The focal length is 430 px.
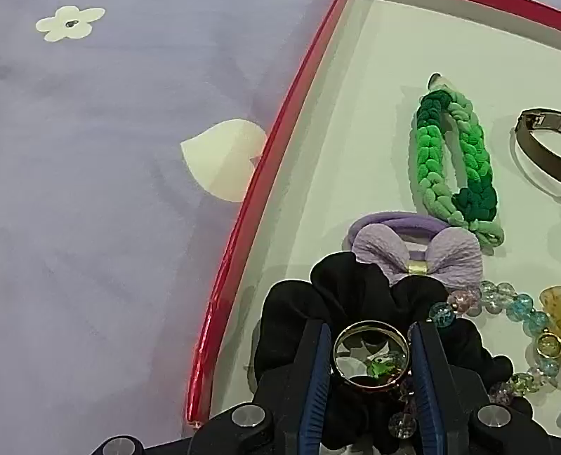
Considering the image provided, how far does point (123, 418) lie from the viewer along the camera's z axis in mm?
118

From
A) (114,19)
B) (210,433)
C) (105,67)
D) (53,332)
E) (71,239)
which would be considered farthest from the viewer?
(114,19)

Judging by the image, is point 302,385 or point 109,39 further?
point 109,39

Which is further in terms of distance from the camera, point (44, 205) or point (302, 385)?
point (44, 205)

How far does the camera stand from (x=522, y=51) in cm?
23.8

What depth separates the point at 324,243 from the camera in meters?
0.16

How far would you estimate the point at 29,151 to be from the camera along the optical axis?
0.567ft

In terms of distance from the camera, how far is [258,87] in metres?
0.20

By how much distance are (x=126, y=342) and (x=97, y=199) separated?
2.35 inches

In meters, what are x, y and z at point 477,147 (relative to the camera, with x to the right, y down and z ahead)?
(0.085, -0.036, 0.174)

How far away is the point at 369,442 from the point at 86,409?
88mm

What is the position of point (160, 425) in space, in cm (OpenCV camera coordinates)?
(-3.9, 5.9, 11.9)

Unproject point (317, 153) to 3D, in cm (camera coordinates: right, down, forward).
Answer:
(1.5, -3.2, 18.2)

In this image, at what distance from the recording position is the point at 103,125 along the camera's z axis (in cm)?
18.2

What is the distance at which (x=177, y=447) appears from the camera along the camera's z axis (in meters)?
0.08

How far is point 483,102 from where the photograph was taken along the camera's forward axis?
0.21 metres

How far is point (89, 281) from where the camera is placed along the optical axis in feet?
0.47

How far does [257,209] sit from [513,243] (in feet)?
0.34

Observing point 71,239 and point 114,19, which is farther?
point 114,19

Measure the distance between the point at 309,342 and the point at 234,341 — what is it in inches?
1.39

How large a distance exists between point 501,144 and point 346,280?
0.397 feet

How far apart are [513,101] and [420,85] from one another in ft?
0.18

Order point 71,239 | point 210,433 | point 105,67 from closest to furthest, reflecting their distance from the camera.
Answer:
1. point 210,433
2. point 71,239
3. point 105,67
